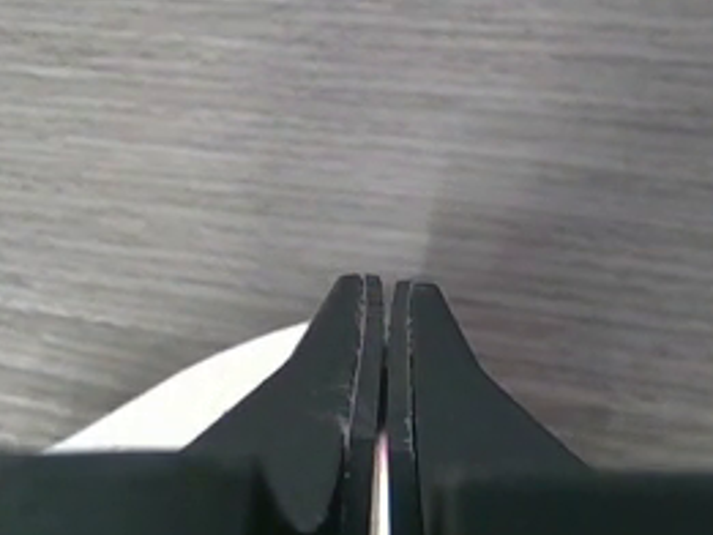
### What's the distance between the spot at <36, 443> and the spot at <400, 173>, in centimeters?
9 cm

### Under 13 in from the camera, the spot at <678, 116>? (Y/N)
Y

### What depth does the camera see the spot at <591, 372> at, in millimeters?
167 mm

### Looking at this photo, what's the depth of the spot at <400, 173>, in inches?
7 in

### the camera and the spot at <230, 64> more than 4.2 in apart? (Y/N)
Y

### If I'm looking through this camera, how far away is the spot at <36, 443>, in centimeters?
20 cm

